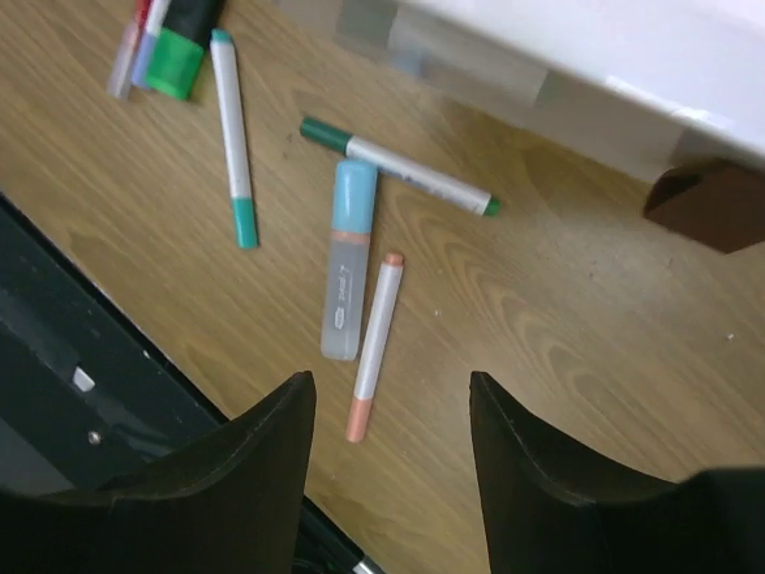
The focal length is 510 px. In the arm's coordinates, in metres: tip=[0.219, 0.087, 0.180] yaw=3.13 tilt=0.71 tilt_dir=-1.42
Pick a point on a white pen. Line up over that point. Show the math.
White pen: pixel (223, 59)
Spot straight below the gripper: (438, 301)
Error right in the picture ≈ -0.123 m
Error up in the picture ≈ 0.141 m
Picture right, in the arm's axes = (cos(yaw), sin(yaw)) = (cos(3.13), sin(3.13)) = (-1.000, 0.012)
Picture up, in the arm's axes = (-sin(yaw), cos(yaw)) = (-0.012, -1.000)
Move = error right · picture right + error up · picture up = -0.123 · (-1.000, 0.012) + 0.141 · (-0.012, -1.000) = (0.121, -0.142) m
New position = tip + move = (0.219, 0.087) + (0.121, -0.142) = (0.340, -0.055) m
Length of the move = √(0.121² + (-0.142)²) = 0.187 m
Already lined up (within 0.02 m)? 0.187 ≥ 0.02, so no
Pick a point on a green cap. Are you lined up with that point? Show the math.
Green cap: pixel (177, 58)
Spot straight below the gripper: (438, 301)
Error right in the picture ≈ -0.148 m
Error up in the picture ≈ 0.141 m
Picture right, in the arm's axes = (cos(yaw), sin(yaw)) = (cos(3.13), sin(3.13)) = (-1.000, 0.012)
Picture up, in the arm's axes = (-sin(yaw), cos(yaw)) = (-0.012, -1.000)
Move = error right · picture right + error up · picture up = -0.148 · (-1.000, 0.012) + 0.141 · (-0.012, -1.000) = (0.146, -0.143) m
New position = tip + move = (0.219, 0.087) + (0.146, -0.143) = (0.365, -0.056) m
Length of the move = √(0.146² + (-0.143)²) = 0.204 m
Lined up (within 0.02 m)? 0.204 ≥ 0.02, so no
